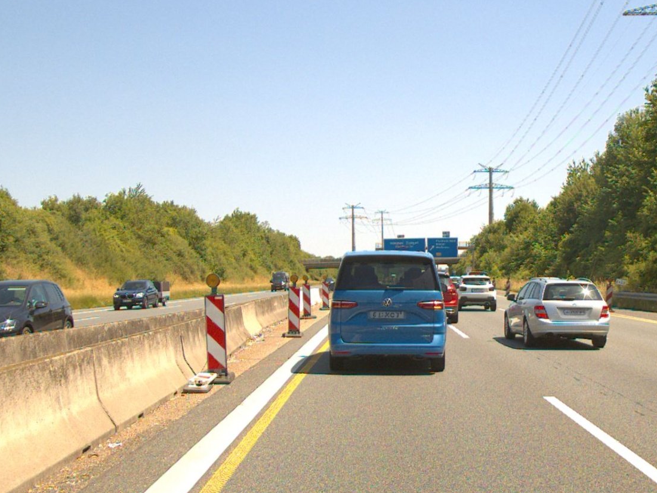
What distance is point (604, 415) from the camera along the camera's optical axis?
33.6ft

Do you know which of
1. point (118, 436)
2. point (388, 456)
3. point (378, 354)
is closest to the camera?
point (388, 456)

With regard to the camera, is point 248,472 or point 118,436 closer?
point 248,472

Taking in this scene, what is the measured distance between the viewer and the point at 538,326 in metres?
19.8

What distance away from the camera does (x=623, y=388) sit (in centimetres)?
1277

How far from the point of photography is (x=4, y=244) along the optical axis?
7150cm

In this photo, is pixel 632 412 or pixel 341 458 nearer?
pixel 341 458

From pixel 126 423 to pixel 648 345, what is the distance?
14288mm

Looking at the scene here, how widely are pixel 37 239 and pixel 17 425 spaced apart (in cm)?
7405

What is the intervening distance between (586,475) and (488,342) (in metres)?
14.6

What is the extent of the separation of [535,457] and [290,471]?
2.10 m

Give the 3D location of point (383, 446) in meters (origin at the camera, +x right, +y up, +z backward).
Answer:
(0.50, -1.73, -8.70)

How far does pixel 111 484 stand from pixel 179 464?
0.76 meters

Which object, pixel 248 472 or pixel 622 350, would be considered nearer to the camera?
pixel 248 472

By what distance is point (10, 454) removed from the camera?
6873mm

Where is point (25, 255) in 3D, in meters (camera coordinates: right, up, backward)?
(-23.01, -0.65, -75.61)

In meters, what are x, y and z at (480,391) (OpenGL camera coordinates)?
(2.02, -1.84, -12.61)

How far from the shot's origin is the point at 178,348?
44.7 feet

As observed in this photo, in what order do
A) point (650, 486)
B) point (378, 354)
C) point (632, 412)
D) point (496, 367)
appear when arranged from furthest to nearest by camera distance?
1. point (496, 367)
2. point (378, 354)
3. point (632, 412)
4. point (650, 486)

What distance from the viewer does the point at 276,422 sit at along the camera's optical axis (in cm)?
1004

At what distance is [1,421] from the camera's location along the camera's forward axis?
269 inches

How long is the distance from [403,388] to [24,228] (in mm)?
68764

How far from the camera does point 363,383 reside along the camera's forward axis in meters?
13.5
